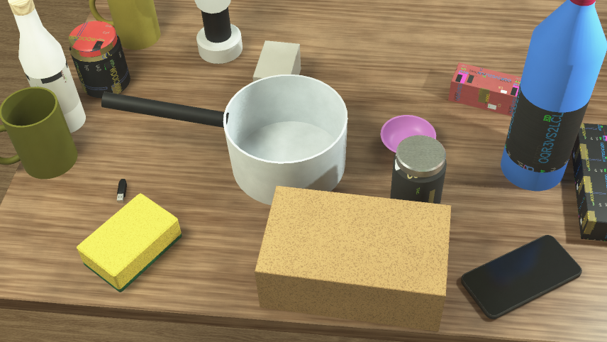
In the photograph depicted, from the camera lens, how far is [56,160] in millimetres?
1093

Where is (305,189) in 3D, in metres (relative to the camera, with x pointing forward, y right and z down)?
(0.975, 0.003, 0.024)

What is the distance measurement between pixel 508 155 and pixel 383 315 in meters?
0.301

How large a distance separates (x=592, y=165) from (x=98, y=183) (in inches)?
27.19

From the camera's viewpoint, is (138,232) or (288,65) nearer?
(138,232)

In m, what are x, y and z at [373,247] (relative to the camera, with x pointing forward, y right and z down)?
(0.914, 0.083, 0.092)

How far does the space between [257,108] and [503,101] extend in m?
0.369

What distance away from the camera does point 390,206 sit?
95.3 cm

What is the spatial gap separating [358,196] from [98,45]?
472mm

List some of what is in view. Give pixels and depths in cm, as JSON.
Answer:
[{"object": "mug", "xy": [130, 16], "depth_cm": 123.9}, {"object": "sponge", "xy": [130, 242], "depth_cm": 98.4}, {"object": "pot", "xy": [269, 132], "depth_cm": 115.2}, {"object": "jar", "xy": [418, 169], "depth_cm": 95.1}]

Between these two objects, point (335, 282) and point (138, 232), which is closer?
point (335, 282)

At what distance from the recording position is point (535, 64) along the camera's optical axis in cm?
92.3

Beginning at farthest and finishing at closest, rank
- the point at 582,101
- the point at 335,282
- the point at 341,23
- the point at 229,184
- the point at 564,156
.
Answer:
the point at 341,23 > the point at 229,184 > the point at 564,156 > the point at 582,101 > the point at 335,282

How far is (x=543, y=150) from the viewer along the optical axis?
39.50 inches

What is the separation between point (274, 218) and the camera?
947 millimetres

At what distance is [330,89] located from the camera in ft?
3.534

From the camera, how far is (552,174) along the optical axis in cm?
104.2

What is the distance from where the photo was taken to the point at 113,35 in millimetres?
1160
